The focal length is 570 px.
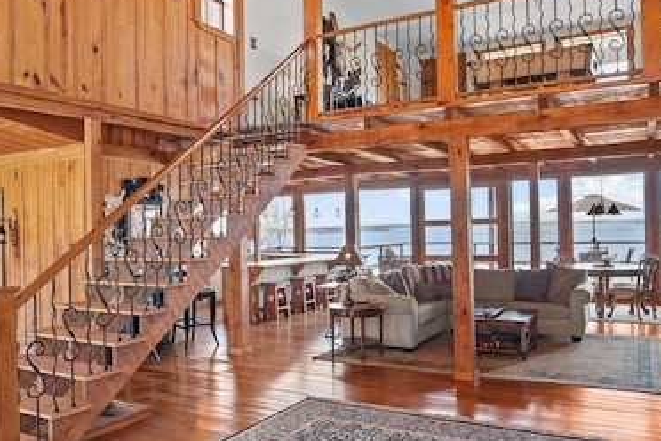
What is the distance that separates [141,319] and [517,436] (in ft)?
9.32

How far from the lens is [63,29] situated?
5.33 m

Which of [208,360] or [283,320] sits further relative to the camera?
[283,320]

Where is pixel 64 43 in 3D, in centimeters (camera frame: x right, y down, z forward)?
(-245, -162, 535)

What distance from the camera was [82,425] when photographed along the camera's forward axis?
3.69m

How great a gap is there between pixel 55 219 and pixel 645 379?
636 centimetres

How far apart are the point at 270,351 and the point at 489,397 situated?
9.53 ft

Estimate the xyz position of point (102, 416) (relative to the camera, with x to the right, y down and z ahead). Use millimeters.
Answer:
(-1729, 1492, 4298)

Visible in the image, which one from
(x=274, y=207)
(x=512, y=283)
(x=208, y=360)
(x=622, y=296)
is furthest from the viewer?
(x=274, y=207)

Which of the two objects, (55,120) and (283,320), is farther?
(283,320)

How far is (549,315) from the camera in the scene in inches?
279

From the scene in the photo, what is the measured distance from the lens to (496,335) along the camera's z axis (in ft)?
21.2

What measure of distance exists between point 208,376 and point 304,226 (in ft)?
24.0

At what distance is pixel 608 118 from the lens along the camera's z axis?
502 cm

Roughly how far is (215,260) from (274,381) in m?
1.41

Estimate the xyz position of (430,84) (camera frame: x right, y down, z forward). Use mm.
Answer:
(1717, -2307, 9859)

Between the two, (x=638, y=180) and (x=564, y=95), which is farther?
(x=638, y=180)

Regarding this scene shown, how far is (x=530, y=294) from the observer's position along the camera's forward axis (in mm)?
7455

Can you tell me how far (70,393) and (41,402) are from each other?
178mm

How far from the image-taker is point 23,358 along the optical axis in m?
4.30

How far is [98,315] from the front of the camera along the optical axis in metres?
4.55

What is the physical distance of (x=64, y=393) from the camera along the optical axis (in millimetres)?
3987

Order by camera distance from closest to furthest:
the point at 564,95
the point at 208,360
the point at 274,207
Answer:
1. the point at 564,95
2. the point at 208,360
3. the point at 274,207
